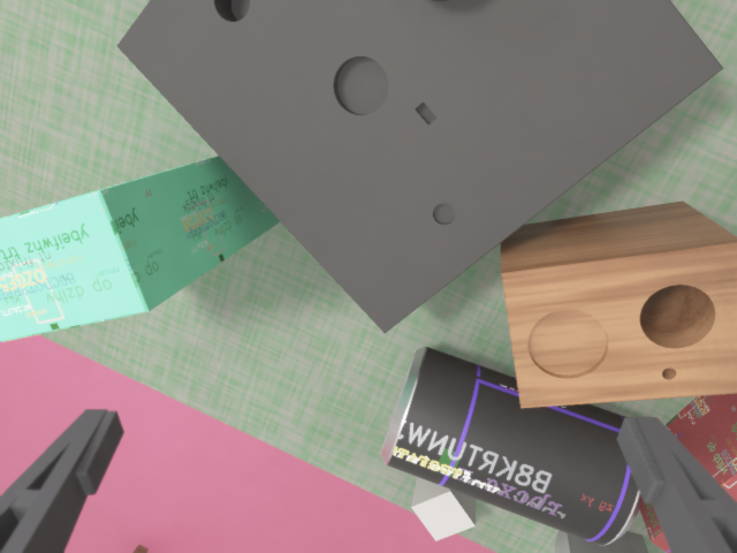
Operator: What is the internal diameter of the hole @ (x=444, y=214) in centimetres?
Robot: 0.9 centimeters
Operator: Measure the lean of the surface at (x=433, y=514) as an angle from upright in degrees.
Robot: 90°
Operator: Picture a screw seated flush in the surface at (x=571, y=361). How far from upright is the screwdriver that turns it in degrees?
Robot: 0°
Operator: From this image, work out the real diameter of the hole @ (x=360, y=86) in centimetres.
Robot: 2.3 centimeters
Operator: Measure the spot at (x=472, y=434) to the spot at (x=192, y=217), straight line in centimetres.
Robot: 16.2 centimeters
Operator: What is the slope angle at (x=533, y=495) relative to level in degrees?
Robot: 5°
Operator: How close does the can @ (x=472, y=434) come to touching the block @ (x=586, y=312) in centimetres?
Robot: 1.1 centimeters
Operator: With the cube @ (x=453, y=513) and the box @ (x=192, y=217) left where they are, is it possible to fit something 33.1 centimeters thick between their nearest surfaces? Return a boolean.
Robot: false
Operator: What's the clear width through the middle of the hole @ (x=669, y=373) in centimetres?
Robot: 0.5 centimeters
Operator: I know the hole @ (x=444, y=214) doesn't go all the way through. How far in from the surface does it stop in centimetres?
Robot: 0.3 centimeters
